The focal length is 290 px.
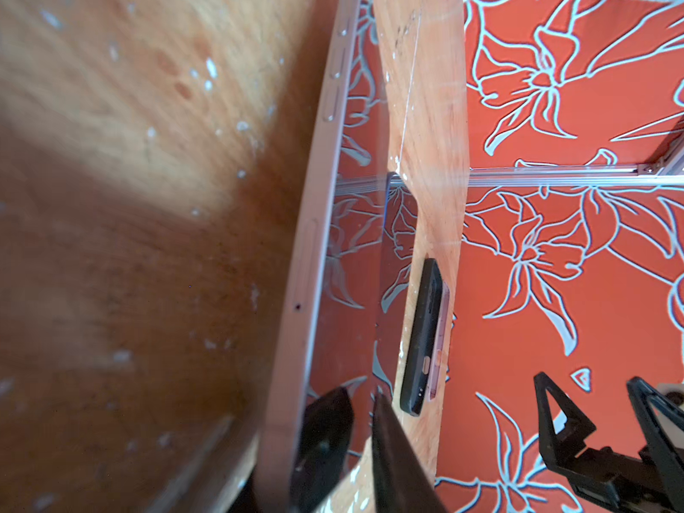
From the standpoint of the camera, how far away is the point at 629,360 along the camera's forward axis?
59.4 centimetres

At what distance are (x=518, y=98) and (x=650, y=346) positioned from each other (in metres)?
0.524

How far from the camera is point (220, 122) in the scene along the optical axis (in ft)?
0.232

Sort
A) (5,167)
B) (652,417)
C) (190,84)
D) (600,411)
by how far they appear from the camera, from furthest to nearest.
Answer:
(600,411) → (652,417) → (190,84) → (5,167)

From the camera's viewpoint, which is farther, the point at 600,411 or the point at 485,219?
the point at 485,219

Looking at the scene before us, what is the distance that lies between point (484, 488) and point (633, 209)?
65.8 centimetres

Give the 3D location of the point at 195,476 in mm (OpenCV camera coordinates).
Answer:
(-38, 53, 75)

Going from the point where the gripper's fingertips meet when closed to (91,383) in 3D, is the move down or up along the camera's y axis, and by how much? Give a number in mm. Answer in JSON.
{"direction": "up", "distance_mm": 26}

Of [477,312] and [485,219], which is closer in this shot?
[477,312]

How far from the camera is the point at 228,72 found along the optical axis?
0.071 metres

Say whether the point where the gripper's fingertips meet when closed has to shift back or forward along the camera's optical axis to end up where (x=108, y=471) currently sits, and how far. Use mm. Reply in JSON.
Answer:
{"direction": "back", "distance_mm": 39}

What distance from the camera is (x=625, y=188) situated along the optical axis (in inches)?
27.02

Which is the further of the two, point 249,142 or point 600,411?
point 600,411

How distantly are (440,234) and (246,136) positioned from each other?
36.4cm

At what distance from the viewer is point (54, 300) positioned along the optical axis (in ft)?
0.150

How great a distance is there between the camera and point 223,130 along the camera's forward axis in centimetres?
7.2

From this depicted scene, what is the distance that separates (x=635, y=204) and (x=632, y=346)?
300 mm

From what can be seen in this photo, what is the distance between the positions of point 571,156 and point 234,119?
861mm

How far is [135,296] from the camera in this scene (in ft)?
0.187

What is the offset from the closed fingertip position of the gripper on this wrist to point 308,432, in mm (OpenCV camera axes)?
(-4, -9, -27)

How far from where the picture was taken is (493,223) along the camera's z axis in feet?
2.545

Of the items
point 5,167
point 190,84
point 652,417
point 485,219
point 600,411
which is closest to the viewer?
point 5,167

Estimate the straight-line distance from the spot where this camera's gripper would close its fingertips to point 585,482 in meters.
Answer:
0.336

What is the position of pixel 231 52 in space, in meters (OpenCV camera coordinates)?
(-0.028, -0.049, 0.071)

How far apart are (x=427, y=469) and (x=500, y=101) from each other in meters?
0.658

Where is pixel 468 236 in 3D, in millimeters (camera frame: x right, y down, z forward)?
(341, -53, 791)

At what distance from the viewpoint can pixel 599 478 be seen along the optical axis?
10.77 inches
